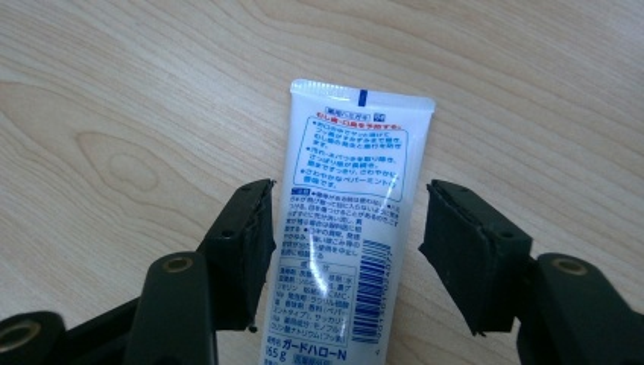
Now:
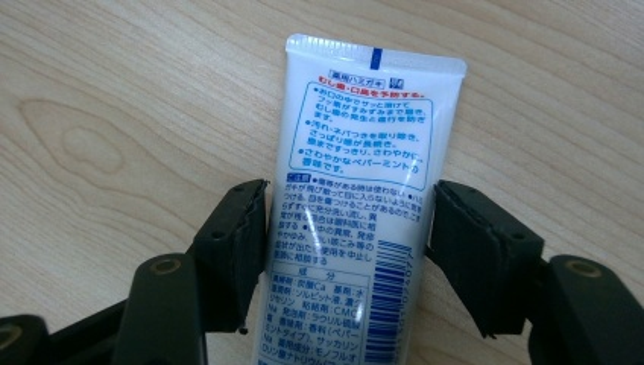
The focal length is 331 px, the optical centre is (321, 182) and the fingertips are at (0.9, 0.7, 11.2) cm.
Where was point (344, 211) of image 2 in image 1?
[336, 217]
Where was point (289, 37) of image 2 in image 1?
[293, 81]
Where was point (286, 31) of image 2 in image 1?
[290, 76]
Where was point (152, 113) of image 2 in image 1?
[182, 142]
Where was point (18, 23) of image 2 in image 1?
[80, 73]
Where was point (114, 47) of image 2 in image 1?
[153, 90]
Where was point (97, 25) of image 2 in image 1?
[141, 73]
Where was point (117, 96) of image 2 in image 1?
[154, 129]
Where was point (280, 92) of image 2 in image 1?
[285, 124]
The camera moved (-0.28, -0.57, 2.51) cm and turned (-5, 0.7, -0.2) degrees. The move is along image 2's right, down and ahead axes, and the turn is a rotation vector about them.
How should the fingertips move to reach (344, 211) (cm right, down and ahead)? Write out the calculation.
In image 1: (336, 217)
Lens distortion: small
With the camera's turn undone = (336, 217) rotated by (5, -0.7, 0.2) degrees = (332, 188)
Parallax in y = 188 − 211 = -23 px
Pixels from centre = 188 − 182 = 6 px
Depth = (focal length × move down − pixels from centre × move ahead) / parallax = (331 × (-0.57) − 6 × 2.51) / (-23) = (-188.67 − 15.06) / (-23) = -203.73 / (-23) = 8.9 cm
Right of the camera = (x − centre x) × depth / focal length = (344 − 321) × 8.9 / 331 = 0.6 cm
Down from the camera = (y − centre y) × depth / focal length = (211 − 182) × 8.9 / 331 = 0.8 cm
From the fingertips = (right, down, depth) − fingertips = (0.6, 0.8, 8.9) − (0.9, 0.7, 11.2) = (-0.3, 0.1, -2.3) cm
Between the fingers? yes
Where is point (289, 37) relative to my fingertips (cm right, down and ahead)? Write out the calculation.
In image 1: (293, 81)
Lens distortion: small, but there's too little parallax to triangulate reliably
Estimated depth ≈ 11.8 cm
Right of the camera = (x − centre x) × depth / focal length = (289 − 321) × 11.8 / 331 = -1.1 cm
Down from the camera = (y − centre y) × depth / focal length = (37 − 182) × 11.8 / 331 = -5.2 cm
From the fingertips = (right, down, depth) − fingertips = (-1.1, -5.2, 11.8) − (0.9, 0.7, 11.2) = (-2.0, -5.9, 0.6) cm
Between the fingers? no
